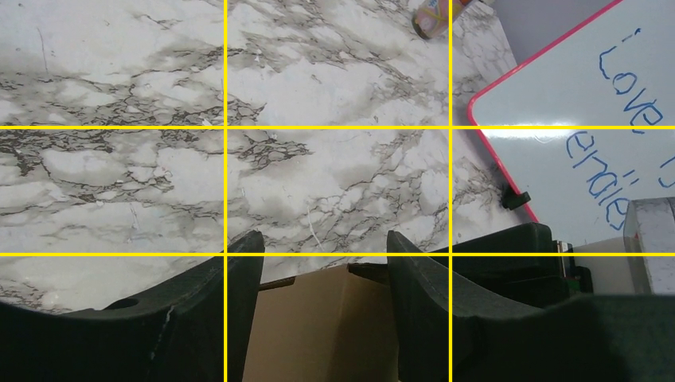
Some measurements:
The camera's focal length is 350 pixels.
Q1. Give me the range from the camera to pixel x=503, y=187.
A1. 19.8 in

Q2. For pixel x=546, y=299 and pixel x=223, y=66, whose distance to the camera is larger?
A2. pixel x=223, y=66

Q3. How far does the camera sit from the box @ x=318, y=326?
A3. 5.3 in

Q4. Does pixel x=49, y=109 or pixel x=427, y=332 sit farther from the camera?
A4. pixel x=49, y=109

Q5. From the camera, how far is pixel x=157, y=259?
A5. 8.3 in

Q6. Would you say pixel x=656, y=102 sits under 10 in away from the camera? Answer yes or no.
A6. no

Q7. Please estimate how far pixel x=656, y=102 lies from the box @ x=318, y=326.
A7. 21.3 in

